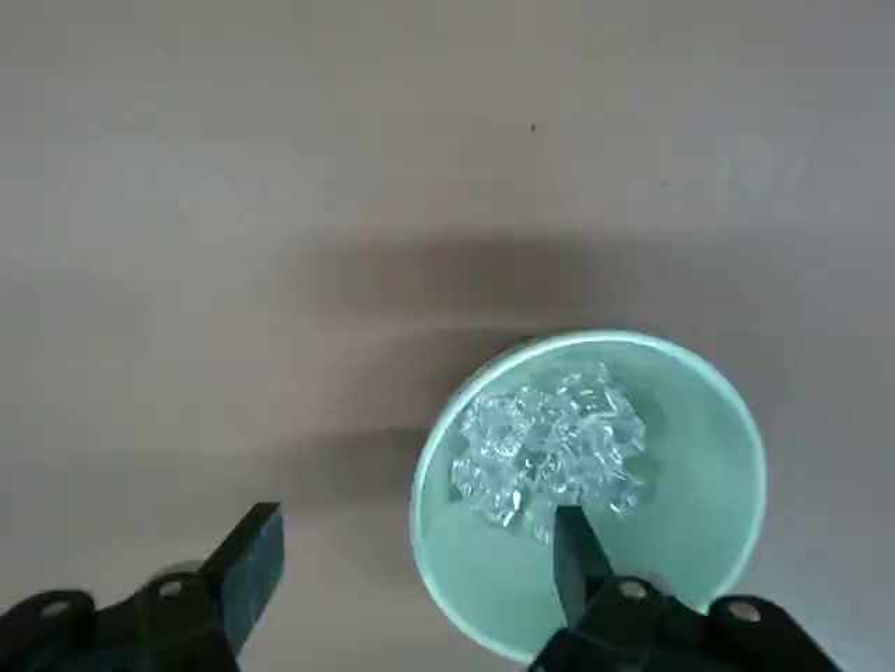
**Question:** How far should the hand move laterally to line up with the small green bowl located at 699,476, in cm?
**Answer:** Right 10.2 cm.

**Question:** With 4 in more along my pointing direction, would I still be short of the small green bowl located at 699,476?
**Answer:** No.

